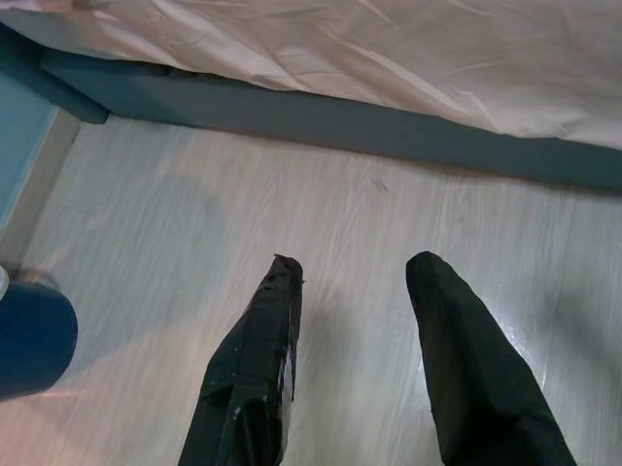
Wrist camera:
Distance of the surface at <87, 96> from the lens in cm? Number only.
84.6
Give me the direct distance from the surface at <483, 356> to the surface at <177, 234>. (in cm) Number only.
80.0
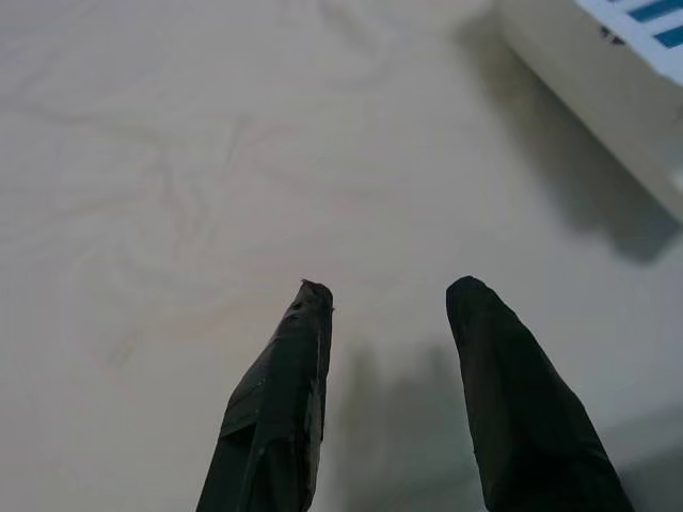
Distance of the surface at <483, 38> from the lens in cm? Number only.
29.5
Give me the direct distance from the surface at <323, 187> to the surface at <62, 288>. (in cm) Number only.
19.6
